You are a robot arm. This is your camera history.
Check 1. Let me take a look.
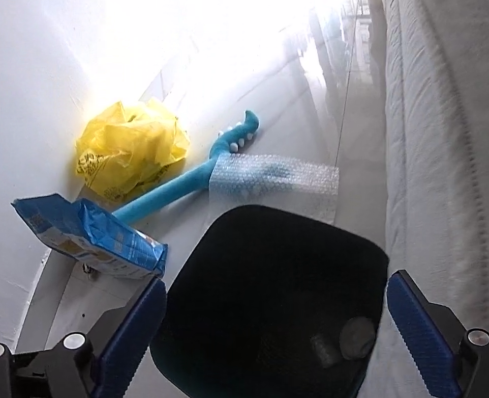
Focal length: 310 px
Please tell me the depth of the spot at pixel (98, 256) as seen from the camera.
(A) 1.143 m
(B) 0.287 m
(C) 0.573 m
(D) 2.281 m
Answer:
C
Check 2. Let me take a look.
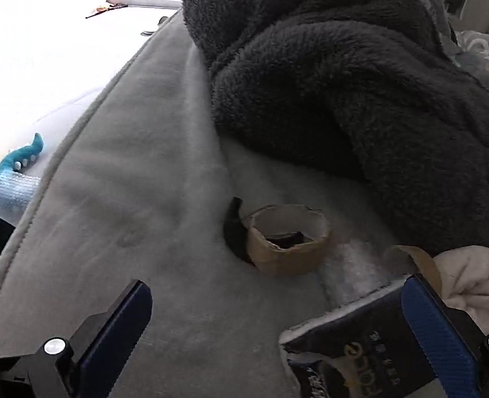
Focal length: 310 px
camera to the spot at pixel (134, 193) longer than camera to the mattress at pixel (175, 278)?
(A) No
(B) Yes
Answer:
B
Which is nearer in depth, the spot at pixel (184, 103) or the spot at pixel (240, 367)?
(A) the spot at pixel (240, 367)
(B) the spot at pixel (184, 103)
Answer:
A
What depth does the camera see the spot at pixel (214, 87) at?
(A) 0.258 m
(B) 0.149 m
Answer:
A
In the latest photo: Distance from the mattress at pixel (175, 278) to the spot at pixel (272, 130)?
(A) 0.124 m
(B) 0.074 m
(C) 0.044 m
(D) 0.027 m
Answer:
A
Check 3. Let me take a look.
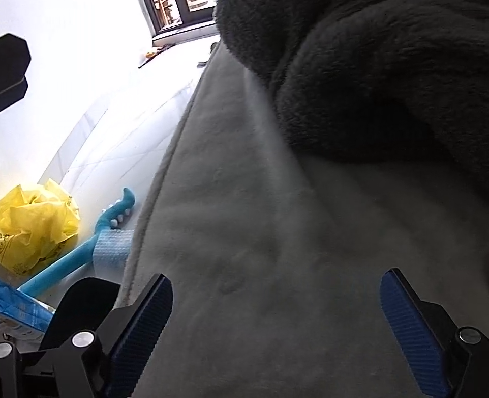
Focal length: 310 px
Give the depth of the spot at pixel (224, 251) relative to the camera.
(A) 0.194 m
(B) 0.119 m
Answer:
A
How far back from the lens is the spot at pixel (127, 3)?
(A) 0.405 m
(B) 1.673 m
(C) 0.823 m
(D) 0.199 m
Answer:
B
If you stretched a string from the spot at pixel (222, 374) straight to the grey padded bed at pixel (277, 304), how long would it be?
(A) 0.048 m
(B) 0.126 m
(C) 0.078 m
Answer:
A
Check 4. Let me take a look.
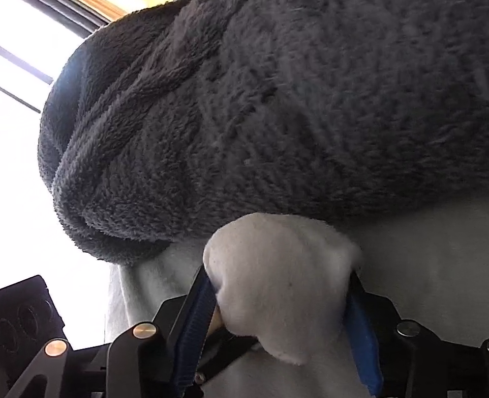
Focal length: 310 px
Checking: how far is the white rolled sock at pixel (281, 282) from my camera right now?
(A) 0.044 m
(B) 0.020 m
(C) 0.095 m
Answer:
C
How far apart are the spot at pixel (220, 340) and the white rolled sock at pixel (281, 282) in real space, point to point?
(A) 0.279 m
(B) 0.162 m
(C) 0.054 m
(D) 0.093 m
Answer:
C
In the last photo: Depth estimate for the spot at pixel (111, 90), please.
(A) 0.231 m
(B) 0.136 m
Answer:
A
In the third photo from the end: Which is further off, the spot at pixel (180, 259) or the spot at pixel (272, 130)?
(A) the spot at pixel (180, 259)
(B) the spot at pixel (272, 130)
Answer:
B
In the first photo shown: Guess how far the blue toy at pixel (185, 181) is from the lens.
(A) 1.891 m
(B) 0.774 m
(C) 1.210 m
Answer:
B
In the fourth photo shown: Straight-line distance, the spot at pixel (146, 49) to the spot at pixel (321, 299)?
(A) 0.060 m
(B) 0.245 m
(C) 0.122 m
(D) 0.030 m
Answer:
B
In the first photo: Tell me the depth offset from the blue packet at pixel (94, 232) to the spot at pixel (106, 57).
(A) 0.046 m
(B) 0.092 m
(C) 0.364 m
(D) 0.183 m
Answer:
C
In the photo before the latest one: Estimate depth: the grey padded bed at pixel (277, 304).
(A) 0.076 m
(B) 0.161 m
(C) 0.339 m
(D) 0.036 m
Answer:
B
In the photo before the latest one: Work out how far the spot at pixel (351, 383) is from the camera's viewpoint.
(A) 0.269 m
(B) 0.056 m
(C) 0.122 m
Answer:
C
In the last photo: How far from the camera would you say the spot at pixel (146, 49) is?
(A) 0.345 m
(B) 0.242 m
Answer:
B
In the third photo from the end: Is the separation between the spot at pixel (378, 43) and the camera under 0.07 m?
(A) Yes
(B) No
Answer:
B
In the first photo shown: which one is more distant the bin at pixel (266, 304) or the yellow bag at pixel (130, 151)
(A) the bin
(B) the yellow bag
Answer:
B
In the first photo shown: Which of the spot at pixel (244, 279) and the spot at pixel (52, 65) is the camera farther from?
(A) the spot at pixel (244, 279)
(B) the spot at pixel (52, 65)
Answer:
B
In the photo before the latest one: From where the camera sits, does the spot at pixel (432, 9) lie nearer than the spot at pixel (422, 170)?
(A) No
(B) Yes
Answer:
B
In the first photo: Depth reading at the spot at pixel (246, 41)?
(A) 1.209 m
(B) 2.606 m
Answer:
A
